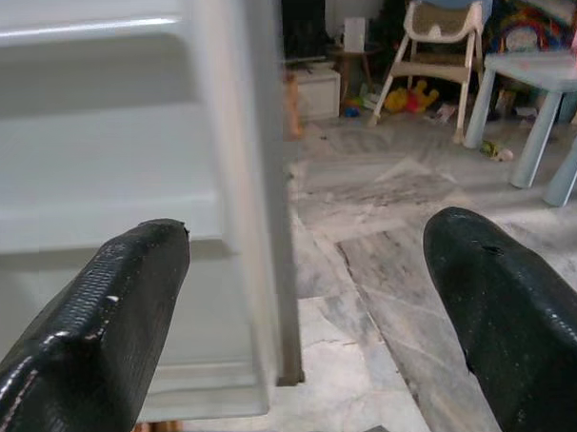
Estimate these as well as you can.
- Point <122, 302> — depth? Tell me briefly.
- Roughly 0.065 m.
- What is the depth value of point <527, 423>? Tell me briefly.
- The depth is 0.067 m.
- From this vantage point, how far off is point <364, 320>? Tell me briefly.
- It's roughly 1.093 m from the lens.
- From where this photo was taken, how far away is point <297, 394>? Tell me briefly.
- Roughly 0.914 m from the viewpoint.
